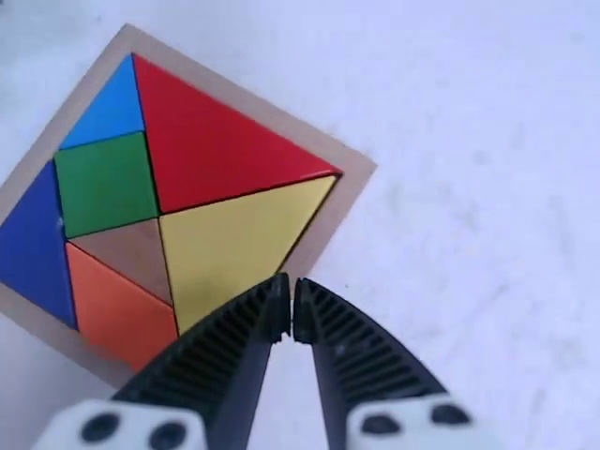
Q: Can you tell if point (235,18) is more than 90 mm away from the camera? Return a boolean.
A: True
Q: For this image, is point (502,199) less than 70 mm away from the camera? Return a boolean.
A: False
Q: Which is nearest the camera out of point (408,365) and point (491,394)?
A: point (408,365)
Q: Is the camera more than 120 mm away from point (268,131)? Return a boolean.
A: True
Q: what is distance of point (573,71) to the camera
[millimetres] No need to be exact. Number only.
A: 176
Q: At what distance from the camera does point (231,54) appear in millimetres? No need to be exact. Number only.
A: 176
